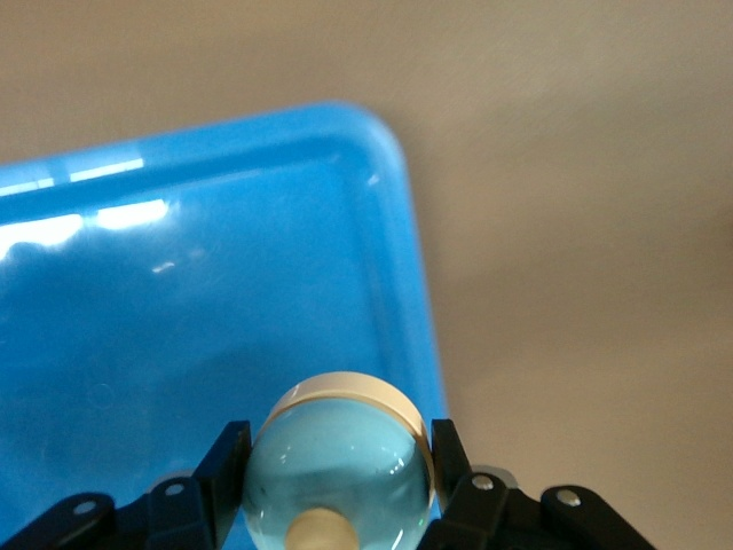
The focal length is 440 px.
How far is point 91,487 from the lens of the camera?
276 millimetres

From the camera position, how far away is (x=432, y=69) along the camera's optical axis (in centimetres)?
23.6

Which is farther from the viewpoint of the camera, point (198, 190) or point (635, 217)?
point (635, 217)

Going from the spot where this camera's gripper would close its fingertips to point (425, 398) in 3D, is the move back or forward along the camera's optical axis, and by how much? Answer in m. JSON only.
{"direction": "forward", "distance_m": 0.082}

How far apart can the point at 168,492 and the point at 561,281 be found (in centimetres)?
23.6

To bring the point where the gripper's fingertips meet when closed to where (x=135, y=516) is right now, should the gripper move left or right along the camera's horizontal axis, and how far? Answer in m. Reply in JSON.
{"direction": "left", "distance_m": 0.047}

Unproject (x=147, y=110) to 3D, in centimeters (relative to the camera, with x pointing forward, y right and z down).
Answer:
(23.1, -11.7, -8.7)

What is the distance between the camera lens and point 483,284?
10.44 inches

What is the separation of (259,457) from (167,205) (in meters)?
0.159

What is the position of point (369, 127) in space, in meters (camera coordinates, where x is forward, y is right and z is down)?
(0.208, 0.000, -0.070)

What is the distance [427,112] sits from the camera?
240 mm

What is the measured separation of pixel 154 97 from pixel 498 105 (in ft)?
0.603

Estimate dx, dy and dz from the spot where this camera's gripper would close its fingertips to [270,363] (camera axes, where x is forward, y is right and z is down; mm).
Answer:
(101, -48, -8)

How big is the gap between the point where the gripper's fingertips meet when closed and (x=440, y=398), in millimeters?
97

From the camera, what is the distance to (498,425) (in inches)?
11.35

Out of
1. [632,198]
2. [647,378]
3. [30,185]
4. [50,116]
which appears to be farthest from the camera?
[647,378]

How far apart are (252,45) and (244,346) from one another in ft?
0.541

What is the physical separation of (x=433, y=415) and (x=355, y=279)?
0.088 m

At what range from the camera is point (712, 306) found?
0.278 meters

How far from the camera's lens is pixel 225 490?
125 mm

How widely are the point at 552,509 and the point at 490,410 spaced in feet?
0.628

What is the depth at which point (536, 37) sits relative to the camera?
0.235 m

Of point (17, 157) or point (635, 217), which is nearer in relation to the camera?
point (17, 157)

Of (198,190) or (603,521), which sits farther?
(198,190)

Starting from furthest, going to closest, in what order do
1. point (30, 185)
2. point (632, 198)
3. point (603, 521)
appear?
point (632, 198)
point (30, 185)
point (603, 521)

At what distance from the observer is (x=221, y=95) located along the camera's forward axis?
232 millimetres

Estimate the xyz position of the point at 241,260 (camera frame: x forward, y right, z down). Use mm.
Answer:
(249, -72, -9)
